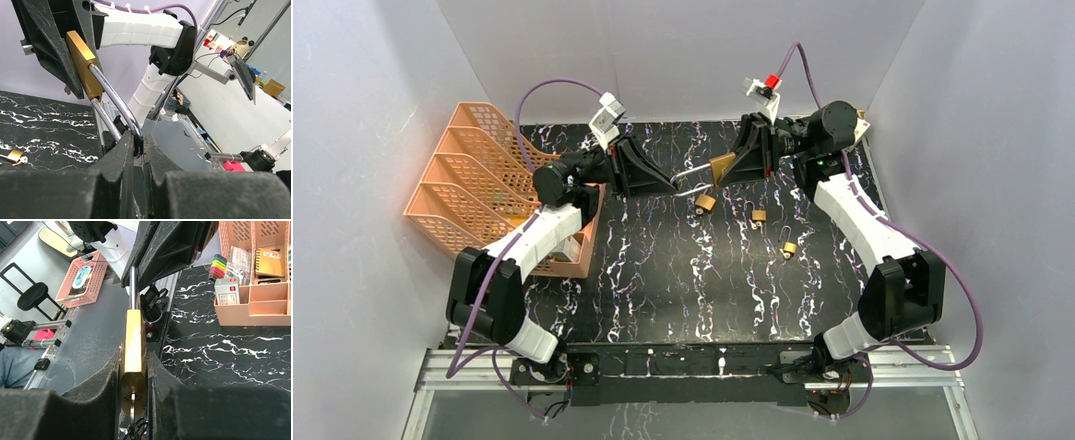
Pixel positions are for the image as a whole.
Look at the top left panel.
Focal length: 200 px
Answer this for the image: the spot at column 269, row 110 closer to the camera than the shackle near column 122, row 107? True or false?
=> False
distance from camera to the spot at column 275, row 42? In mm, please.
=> 2527 mm
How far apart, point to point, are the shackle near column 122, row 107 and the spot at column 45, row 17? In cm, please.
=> 11.0 cm
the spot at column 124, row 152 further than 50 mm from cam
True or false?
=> True
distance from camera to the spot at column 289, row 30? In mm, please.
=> 2417 mm
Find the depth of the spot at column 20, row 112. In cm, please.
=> 61.7 cm
